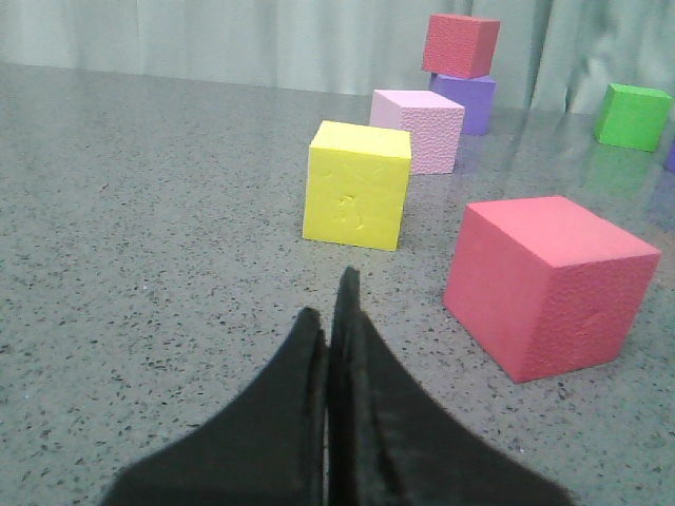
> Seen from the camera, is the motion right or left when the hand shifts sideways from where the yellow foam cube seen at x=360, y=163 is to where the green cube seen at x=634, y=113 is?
right
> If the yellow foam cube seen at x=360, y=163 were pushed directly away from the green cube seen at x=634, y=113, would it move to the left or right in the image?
left
